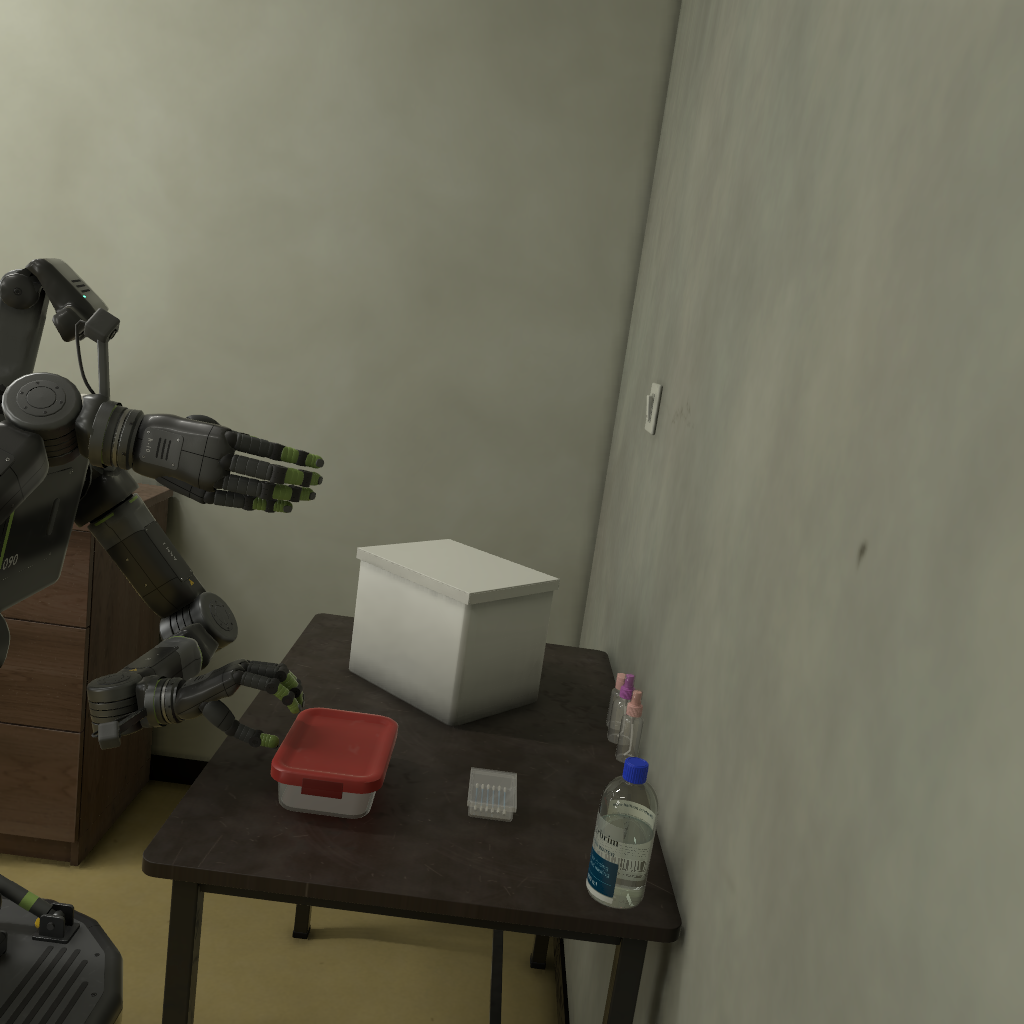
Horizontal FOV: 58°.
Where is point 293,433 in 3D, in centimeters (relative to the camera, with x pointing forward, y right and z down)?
(236.7, -55.7, -20.0)

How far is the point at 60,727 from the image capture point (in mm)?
2042

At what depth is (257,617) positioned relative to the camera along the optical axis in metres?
2.460

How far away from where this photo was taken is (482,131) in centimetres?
222.7

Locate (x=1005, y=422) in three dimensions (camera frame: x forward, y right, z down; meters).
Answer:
(0.511, 0.272, -0.049)

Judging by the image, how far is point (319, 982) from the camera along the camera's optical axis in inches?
73.59

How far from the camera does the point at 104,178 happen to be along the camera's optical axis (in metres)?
2.254

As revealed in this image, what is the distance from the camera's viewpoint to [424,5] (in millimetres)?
2176

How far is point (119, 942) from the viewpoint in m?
1.903

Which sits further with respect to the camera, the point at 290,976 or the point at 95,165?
the point at 95,165

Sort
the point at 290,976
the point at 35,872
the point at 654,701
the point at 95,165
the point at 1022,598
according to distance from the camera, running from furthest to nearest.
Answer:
the point at 95,165 > the point at 35,872 > the point at 290,976 > the point at 654,701 > the point at 1022,598

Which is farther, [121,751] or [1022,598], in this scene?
[121,751]

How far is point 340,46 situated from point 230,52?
26.1 cm

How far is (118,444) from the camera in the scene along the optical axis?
34.85 inches

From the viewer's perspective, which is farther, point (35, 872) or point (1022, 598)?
point (35, 872)

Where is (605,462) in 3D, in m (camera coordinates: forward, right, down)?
(2.376, 0.239, -0.127)

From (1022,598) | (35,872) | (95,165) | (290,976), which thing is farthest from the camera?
(95,165)

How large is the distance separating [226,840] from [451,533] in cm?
139.1

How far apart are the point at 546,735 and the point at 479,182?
1395mm

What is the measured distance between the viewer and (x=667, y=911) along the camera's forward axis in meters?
1.054

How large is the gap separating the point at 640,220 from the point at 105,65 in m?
1.327

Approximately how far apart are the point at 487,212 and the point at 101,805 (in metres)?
1.702

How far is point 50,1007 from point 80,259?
66.03 inches
